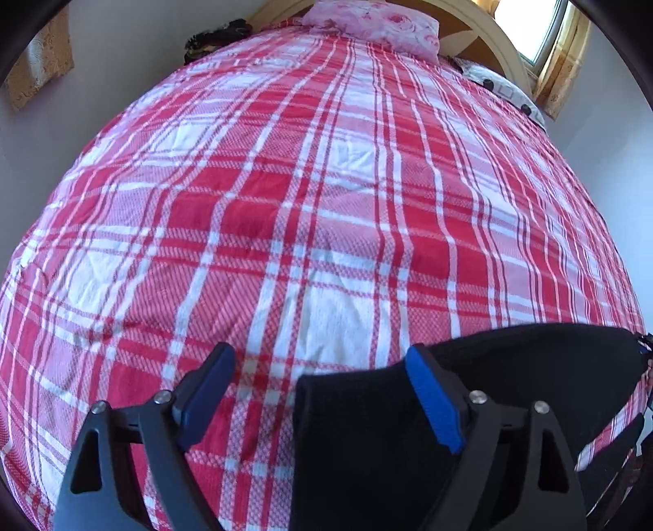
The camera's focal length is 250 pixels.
Measured point to point, pixel x=389, y=199 and the bed at x=326, y=196 are 5.1 centimeters apart.
In the depth comparison of the bed at x=326, y=196 and pixel x=304, y=469, the closer one is pixel x=304, y=469.
From the lens, pixel x=389, y=199 is about 18.2 centimeters away.
Along the camera's viewing axis, pixel x=319, y=90 is 26.3 centimeters out.
Pixel x=321, y=488 and pixel x=132, y=241 are 18.1 centimeters apart.
The distance from the camera to pixel x=321, y=488 comes out to 8.9 centimeters.
